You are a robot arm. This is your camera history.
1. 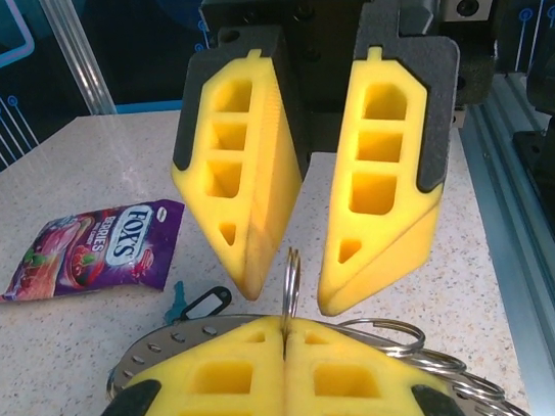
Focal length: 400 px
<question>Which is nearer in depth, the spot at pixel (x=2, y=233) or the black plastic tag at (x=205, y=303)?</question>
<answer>black plastic tag at (x=205, y=303)</answer>
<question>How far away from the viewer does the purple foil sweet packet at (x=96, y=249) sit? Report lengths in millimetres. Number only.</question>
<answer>388</answer>
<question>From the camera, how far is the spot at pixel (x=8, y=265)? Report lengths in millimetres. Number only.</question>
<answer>443</answer>
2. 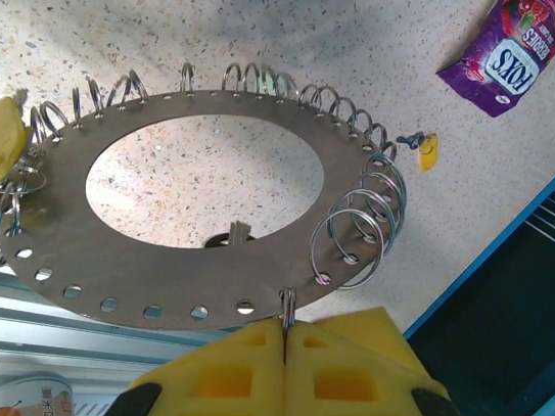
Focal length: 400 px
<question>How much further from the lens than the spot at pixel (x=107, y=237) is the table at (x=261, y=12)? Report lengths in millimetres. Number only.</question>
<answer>94</answer>
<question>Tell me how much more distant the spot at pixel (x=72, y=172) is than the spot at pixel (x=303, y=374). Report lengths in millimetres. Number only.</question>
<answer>99</answer>
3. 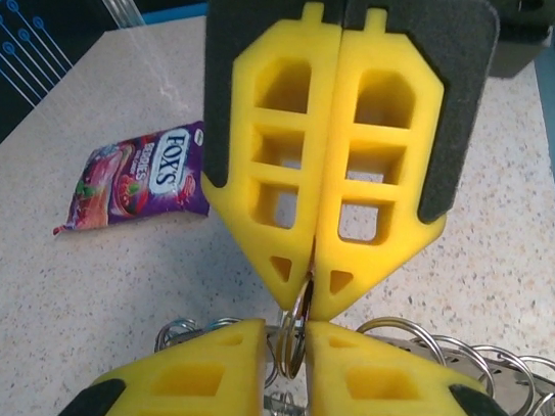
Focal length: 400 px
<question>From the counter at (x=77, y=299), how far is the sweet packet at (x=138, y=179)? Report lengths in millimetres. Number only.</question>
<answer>125</answer>
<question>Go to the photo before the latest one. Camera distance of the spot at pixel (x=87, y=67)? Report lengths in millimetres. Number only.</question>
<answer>210</answer>
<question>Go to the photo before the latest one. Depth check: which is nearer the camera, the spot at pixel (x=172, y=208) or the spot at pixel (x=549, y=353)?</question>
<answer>spot at pixel (x=172, y=208)</answer>
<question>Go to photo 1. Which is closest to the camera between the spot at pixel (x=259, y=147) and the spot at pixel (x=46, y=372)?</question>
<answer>spot at pixel (x=259, y=147)</answer>
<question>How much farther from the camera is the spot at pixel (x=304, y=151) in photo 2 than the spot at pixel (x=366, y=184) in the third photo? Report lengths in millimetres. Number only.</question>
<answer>248</answer>
